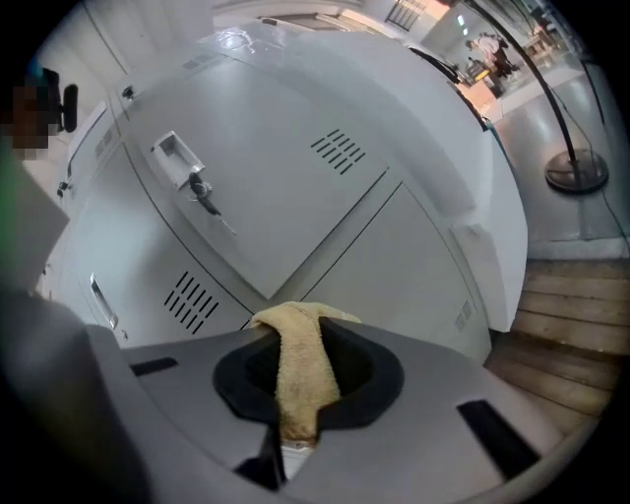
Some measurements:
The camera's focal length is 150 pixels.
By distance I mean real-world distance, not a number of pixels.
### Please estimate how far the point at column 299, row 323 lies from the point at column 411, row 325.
225 mm.

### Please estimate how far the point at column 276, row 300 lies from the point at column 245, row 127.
233 mm.

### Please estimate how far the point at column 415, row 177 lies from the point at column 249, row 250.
285 mm.

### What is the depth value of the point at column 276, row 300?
171 mm.

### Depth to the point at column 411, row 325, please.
210 mm.

